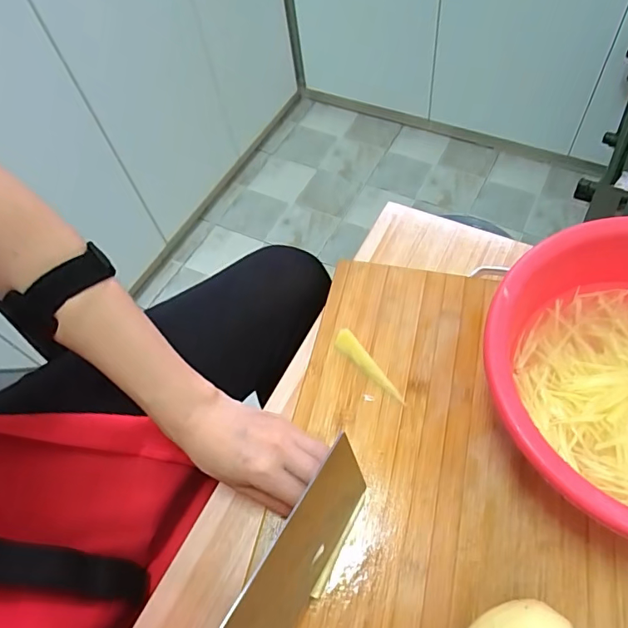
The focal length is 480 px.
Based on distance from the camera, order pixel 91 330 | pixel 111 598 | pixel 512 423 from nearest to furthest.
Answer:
pixel 512 423 < pixel 91 330 < pixel 111 598

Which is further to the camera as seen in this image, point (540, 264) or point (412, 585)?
point (540, 264)

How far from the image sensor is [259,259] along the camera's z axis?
1.686 ft

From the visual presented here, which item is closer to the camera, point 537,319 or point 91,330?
point 91,330

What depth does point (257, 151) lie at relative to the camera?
5.028ft

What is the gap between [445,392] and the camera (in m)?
0.41

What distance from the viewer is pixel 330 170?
1.47m

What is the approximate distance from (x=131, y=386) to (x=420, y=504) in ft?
0.77

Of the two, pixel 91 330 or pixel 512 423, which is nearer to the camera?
pixel 512 423

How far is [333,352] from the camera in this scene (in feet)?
1.48

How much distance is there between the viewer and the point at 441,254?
550 millimetres

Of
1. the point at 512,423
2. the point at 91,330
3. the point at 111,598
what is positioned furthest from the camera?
the point at 111,598

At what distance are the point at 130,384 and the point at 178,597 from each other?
171mm

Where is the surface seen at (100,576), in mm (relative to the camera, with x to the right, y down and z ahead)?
(-165, 205, 376)

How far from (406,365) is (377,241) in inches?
7.06

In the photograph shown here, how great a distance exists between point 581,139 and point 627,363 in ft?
3.81

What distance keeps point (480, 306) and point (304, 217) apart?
91.2cm

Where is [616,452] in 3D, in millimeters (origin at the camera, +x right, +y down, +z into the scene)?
(232, 105, 338)

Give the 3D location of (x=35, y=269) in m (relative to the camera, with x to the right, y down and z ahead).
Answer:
(-0.176, -0.026, 0.335)

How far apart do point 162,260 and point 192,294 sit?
2.694 feet

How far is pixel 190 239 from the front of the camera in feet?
4.27

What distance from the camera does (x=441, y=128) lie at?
153.3 cm

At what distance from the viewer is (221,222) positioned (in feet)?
4.38
